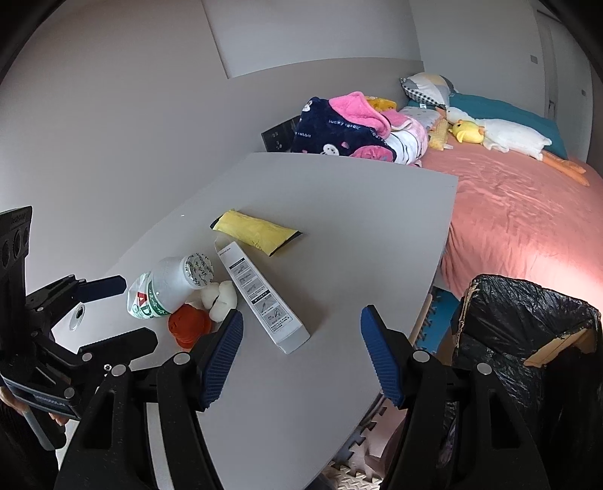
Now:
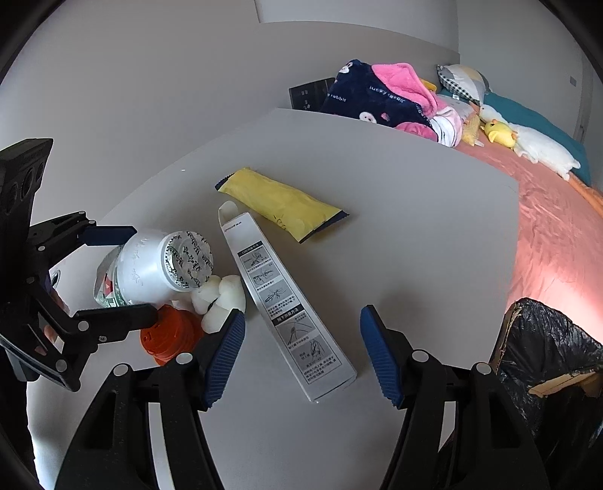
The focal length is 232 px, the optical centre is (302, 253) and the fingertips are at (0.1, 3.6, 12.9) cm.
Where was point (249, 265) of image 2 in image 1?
[237, 273]
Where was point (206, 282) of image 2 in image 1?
[210, 283]
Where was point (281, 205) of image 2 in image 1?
[256, 233]
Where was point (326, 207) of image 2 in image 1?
[286, 230]
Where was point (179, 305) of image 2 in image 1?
[194, 305]
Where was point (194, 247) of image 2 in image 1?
[201, 262]
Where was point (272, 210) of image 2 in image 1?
[251, 238]
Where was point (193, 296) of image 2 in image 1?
[202, 296]
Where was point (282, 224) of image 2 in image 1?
[259, 246]
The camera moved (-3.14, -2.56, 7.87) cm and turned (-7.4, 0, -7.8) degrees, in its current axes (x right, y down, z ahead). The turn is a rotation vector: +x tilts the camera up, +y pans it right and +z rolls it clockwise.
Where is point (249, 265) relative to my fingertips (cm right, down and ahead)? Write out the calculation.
Same point in image 1: (237, 273)
Lens distortion: small
Without the rotation = (237, 273) rotated by (7.4, 0, 7.8) degrees = (237, 234)
Shift in y = 234 - 265 = -31 px
Pixels from centre = 234 - 253 = -19 px
Depth = (focal length * move down - pixels from centre * move ahead) / shift = (232 * (-2.56) - (-19) * 7.87) / (-31) = (-593.92 - (-149.53)) / (-31) = -444.39 / (-31) = 14.3 cm
Right of the camera = (x - centre x) * depth / focal length = (249 - 302) * 14.3 / 232 = -3.3 cm
Down from the camera = (y - centre y) * depth / focal length = (265 - 253) * 14.3 / 232 = 0.7 cm
From the fingertips = (right, down, depth) - fingertips = (-3.3, 0.7, 14.3) - (0.1, 3.6, 12.9) = (-3.4, -2.9, 1.4) cm
Between the fingers? no
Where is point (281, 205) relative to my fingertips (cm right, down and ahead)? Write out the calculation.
Same point in image 1: (256, 233)
Lens distortion: small
Without the rotation = (256, 233) rotated by (7.4, 0, 7.8) degrees = (260, 196)
Shift in x = 260 - 281 = -21 px
Pixels from centre = 260 - 302 = -42 px
Depth = (focal length * move right - pixels from centre * move ahead) / shift = (232 * (-3.14) - (-42) * 7.87) / (-21) = (-728.48 - (-330.54)) / (-21) = -397.94 / (-21) = 18.9 cm
Right of the camera = (x - centre x) * depth / focal length = (281 - 302) * 18.9 / 232 = -1.7 cm
Down from the camera = (y - centre y) * depth / focal length = (205 - 253) * 18.9 / 232 = -3.9 cm
From the fingertips = (right, down, depth) - fingertips = (-1.7, -3.9, 18.9) - (0.1, 3.6, 12.9) = (-1.8, -7.5, 6.0) cm
Between the fingers? no
